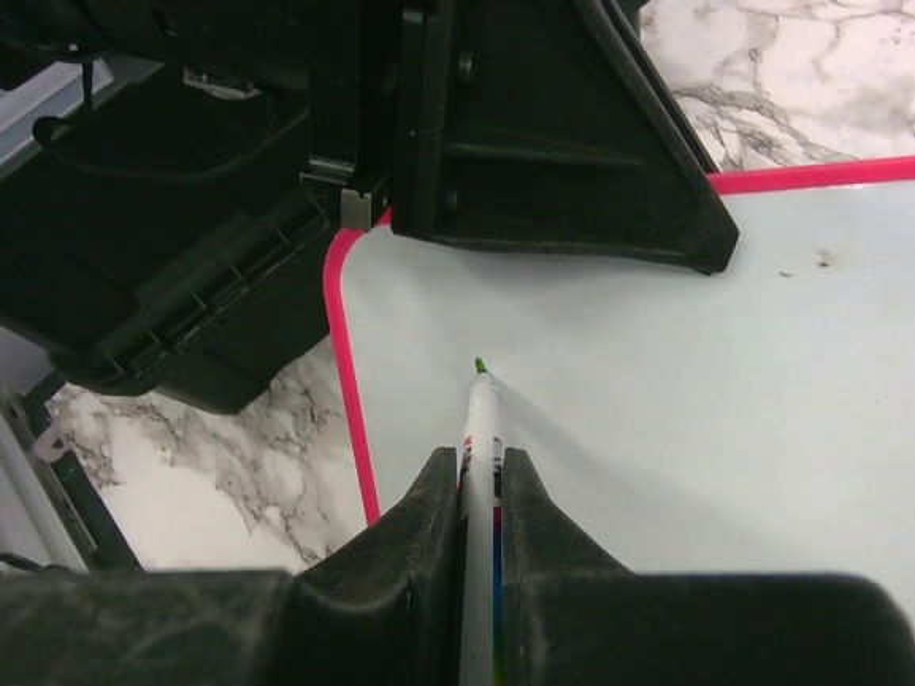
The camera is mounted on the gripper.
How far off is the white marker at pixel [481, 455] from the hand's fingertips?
0.6 centimeters
